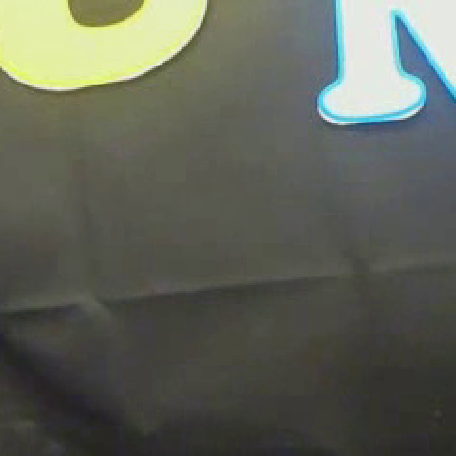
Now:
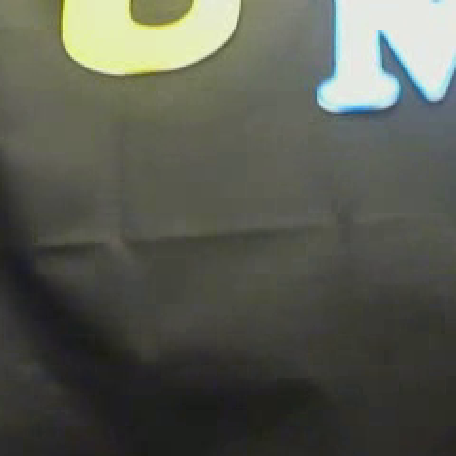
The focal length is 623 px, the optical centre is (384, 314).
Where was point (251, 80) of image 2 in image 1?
[232, 87]
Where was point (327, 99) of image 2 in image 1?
[332, 109]
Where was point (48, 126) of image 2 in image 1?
out of view
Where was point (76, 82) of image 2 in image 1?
[17, 105]
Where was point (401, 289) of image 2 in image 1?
[434, 348]
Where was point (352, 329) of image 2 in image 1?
[376, 394]
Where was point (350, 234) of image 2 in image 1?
[370, 285]
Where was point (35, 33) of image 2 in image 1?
out of view
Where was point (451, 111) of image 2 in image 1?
out of view
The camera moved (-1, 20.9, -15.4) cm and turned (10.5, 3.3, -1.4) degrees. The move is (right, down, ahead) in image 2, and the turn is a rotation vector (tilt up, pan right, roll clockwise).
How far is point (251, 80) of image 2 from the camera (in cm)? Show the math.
In image 1: (232, 87)
Lens distortion: too large to triangulate
Estimated depth ≈ 80.7 cm
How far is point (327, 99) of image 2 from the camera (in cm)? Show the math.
In image 1: (332, 109)
Lens distortion: too large to triangulate
Estimated depth ≈ 81.8 cm
